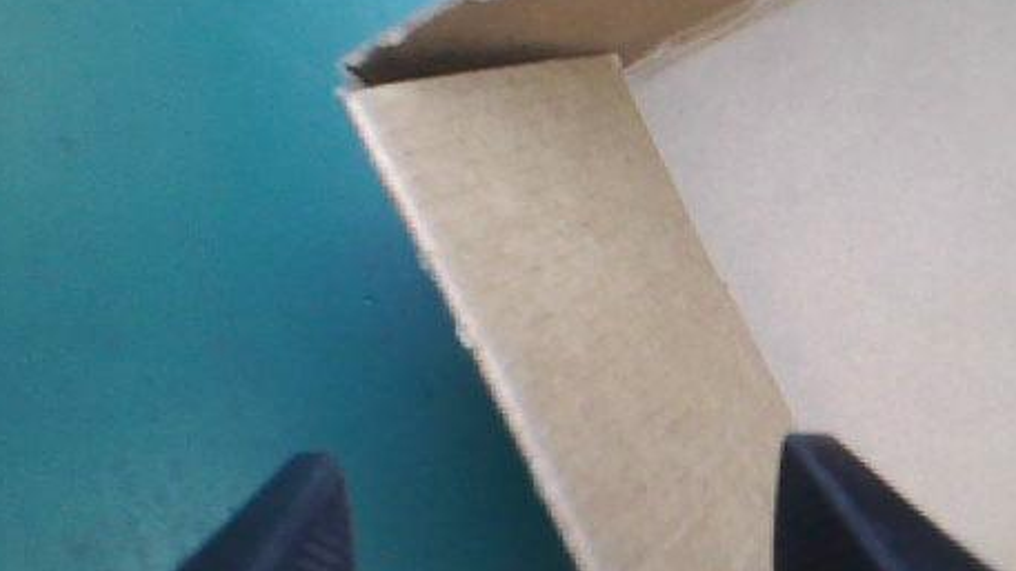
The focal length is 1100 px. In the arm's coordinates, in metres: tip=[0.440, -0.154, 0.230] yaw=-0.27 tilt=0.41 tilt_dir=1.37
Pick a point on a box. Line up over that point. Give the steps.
Box: pixel (857, 125)
Spot straight below the gripper: (577, 389)
Offset right in the image ≈ 0.073 m
Offset up in the image ≈ 0.065 m
Image right, in the arm's axes = (cos(yaw), sin(yaw)) = (cos(-0.27), sin(-0.27)) = (0.964, -0.267)
Image up, in the arm's axes = (-sin(yaw), cos(yaw)) = (0.267, 0.964)
Move = offset right · image right + offset up · image up = 0.073 · (0.964, -0.267) + 0.065 · (0.267, 0.964) = (0.088, 0.043) m
Goal = tip + move = (0.440, -0.154) + (0.088, 0.043) = (0.528, -0.111) m
Length of the move = √(0.088² + 0.043²) = 0.098 m
Already lined up (within 0.02 m)? 0.098 ≥ 0.02, so no
